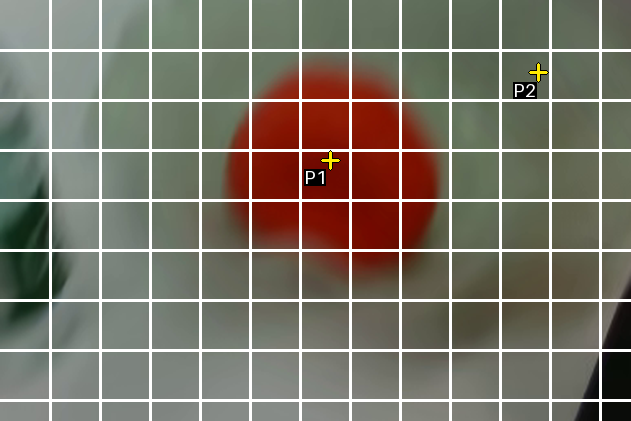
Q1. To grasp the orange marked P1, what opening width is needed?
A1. approx. 7.9 centimeters

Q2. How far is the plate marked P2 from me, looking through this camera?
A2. approx. 42.1 centimeters

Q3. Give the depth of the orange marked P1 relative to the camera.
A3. approx. 35.1 centimeters

